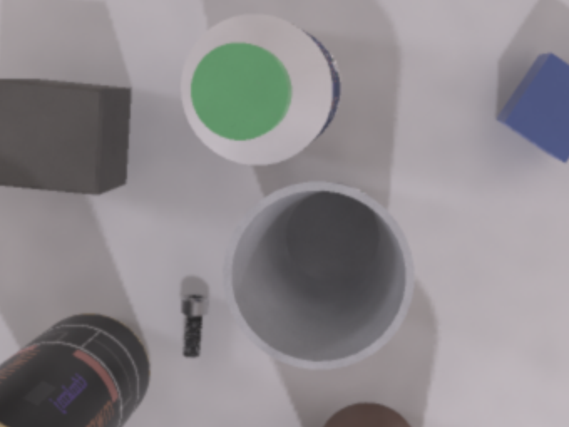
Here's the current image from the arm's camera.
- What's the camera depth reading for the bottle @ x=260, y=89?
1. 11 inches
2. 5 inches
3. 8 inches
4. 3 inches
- 1. 11 inches
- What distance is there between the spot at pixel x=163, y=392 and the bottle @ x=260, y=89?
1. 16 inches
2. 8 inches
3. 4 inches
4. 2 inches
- 2. 8 inches
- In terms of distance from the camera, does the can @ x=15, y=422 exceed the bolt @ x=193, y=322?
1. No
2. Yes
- 1. No
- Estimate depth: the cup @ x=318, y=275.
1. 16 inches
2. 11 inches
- 1. 16 inches
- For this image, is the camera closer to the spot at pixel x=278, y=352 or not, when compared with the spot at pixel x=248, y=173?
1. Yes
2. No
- 1. Yes
